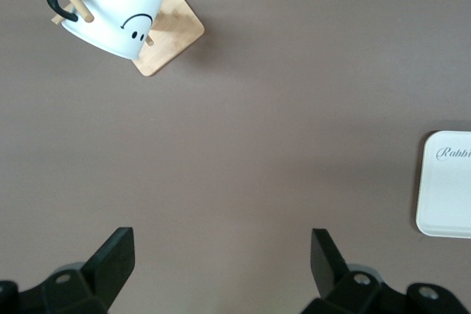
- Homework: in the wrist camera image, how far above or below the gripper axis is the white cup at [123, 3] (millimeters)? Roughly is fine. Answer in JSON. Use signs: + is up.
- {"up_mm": 189}
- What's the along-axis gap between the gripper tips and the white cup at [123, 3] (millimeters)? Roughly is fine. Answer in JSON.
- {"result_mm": 185}
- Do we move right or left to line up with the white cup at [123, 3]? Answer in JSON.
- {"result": "left"}
